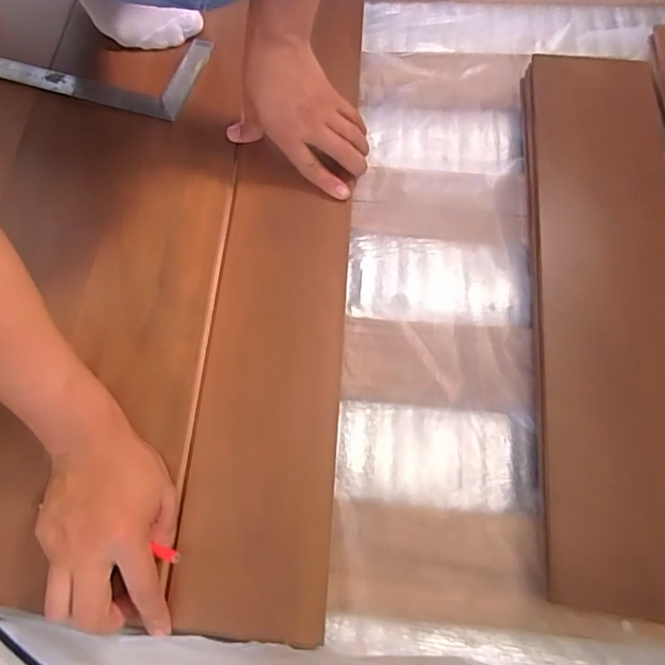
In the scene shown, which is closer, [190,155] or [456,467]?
[456,467]

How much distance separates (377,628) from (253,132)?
1.565 ft

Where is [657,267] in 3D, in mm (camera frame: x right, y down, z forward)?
(296, -60, 493)

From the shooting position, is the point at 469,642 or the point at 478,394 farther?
the point at 478,394

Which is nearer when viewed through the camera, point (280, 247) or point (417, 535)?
point (417, 535)

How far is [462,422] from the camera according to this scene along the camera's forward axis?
0.467 metres

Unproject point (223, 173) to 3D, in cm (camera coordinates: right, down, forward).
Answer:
(-11.8, -17.1, 53.3)

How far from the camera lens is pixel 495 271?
0.520 metres

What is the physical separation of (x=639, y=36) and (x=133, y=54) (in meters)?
0.609

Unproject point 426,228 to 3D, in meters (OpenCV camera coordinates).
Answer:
(0.096, -0.110, 0.539)

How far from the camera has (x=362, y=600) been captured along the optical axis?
16.35 inches

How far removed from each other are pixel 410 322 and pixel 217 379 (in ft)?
0.616

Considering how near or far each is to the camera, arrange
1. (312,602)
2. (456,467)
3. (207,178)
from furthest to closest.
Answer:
1. (207,178)
2. (456,467)
3. (312,602)

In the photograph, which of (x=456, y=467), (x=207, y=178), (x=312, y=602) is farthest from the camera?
(x=207, y=178)

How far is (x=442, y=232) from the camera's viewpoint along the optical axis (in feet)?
1.760

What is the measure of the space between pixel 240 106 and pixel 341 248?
0.215 metres

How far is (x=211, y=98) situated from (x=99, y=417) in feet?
1.257

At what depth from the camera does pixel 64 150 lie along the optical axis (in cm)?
55.3

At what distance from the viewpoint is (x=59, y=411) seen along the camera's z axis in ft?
1.192

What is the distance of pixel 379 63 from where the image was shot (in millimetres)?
606

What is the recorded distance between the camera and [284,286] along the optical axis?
48.3 cm

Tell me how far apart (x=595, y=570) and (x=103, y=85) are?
687mm

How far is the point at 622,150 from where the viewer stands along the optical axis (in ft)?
1.807
